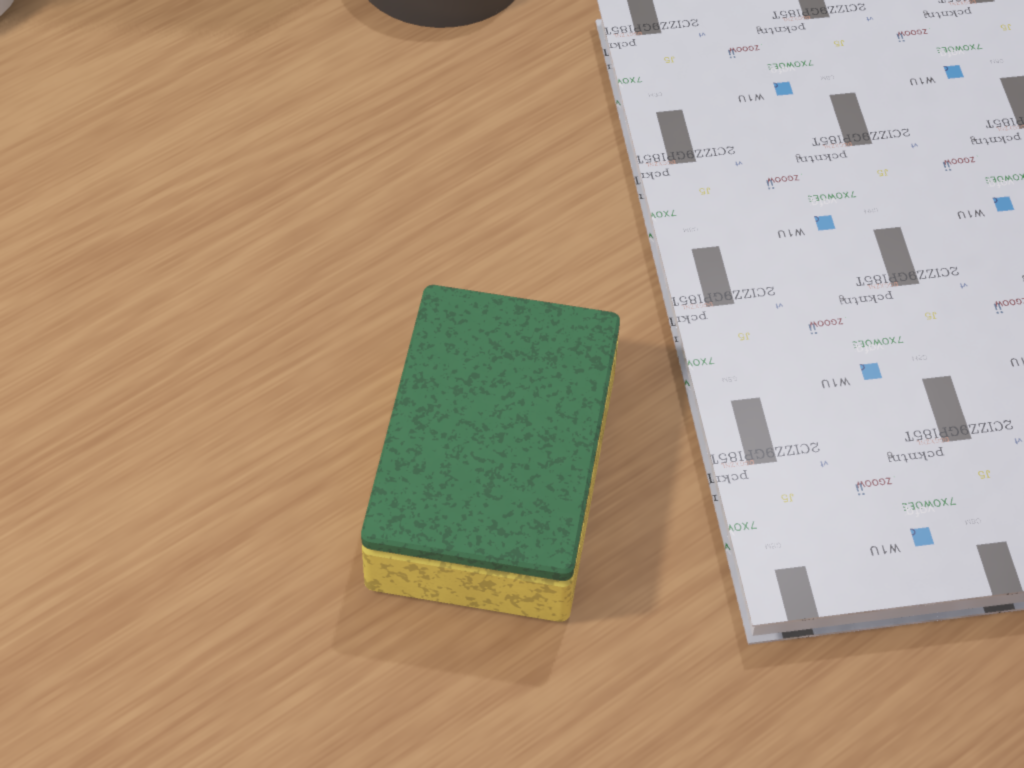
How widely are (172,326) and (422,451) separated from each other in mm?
106

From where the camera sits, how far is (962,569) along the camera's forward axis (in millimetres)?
584

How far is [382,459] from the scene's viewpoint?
58.0cm

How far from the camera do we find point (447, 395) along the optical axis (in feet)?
1.95

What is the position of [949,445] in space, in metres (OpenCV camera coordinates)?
(0.127, 0.018, 0.608)

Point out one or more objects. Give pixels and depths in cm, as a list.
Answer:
- sponge (491, 453): 58.2 cm

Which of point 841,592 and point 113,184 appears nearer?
point 841,592

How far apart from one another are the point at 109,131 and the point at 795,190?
225 mm

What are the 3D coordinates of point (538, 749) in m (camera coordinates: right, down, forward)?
(0.007, 0.098, 0.562)

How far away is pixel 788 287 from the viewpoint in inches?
25.25

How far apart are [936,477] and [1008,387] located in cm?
4.1

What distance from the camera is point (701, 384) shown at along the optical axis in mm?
619

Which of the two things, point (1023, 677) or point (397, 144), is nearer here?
point (1023, 677)

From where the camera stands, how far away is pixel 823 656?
0.58 m

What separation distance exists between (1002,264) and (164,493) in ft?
0.87

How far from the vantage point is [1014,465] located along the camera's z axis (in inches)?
23.81

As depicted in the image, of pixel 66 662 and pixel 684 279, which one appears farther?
pixel 684 279

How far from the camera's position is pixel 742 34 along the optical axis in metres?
0.70
